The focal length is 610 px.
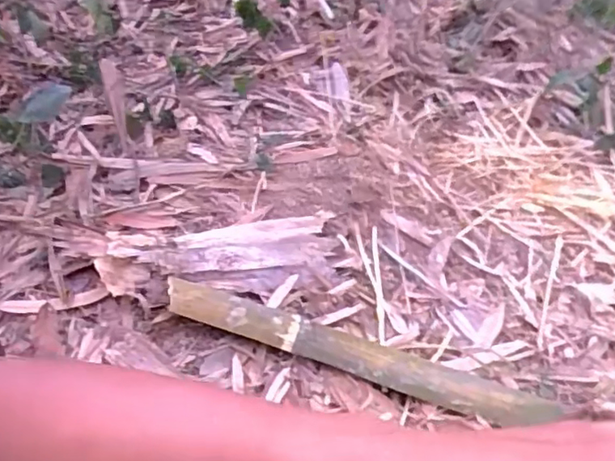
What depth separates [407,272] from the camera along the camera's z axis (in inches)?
47.67

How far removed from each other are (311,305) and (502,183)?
2.060 ft

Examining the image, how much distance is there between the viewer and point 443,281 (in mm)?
1212

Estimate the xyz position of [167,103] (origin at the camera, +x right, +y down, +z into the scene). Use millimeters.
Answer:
(-330, -295, 1404)

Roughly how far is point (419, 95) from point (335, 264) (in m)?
0.628

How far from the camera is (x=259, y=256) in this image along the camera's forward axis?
107.9 cm

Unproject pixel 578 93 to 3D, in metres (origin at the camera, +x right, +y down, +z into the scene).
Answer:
(0.694, -0.353, 1.675)

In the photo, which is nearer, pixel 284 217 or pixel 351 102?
pixel 284 217

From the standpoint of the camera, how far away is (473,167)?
1.462 meters

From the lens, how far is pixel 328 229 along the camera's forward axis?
1208 mm

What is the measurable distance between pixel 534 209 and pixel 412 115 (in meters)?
0.364

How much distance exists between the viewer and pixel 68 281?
996 mm

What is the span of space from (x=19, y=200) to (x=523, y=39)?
4.485 feet

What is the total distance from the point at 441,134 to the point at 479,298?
0.485 m

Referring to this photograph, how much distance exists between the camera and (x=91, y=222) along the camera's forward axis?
3.683ft

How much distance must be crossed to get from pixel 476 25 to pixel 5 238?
4.278 ft

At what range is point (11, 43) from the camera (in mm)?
1362

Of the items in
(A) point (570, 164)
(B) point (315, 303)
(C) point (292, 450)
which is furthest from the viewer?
(A) point (570, 164)

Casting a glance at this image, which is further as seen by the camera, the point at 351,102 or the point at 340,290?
the point at 351,102

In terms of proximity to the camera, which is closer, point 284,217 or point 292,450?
point 292,450

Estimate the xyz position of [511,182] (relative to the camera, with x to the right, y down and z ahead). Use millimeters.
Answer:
(465, -109, 1463)

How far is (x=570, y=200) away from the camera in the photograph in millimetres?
1423

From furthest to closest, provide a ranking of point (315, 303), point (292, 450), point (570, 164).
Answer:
point (570, 164) > point (315, 303) > point (292, 450)
